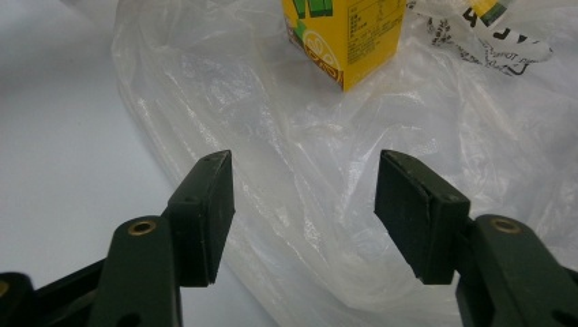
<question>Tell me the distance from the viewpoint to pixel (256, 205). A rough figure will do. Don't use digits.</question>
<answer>seventeen centimetres</answer>
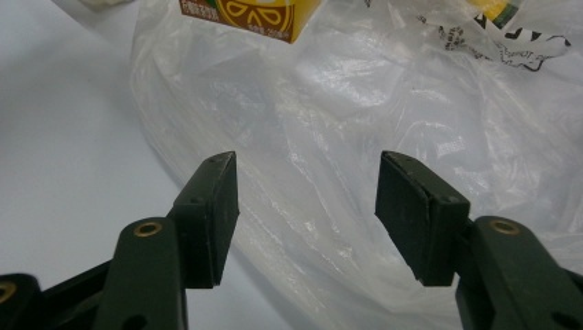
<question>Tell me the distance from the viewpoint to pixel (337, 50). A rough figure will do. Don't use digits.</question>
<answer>twenty-one centimetres</answer>
